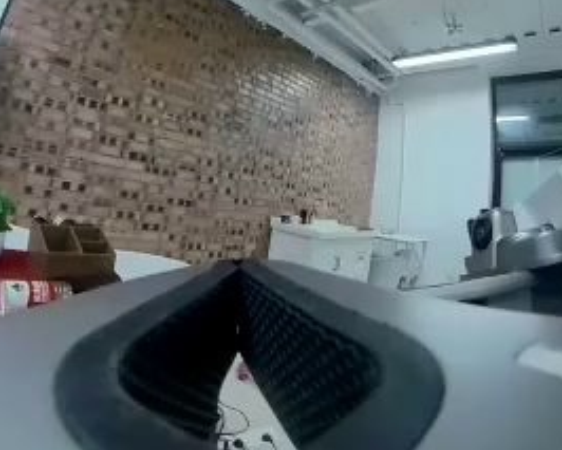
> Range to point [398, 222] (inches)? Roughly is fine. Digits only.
161
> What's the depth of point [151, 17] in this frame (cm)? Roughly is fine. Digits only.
165
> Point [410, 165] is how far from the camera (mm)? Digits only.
3996
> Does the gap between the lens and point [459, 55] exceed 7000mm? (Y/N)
N
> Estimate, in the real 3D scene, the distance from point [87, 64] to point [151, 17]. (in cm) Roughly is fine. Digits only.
56
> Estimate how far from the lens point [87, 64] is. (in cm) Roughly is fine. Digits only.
145
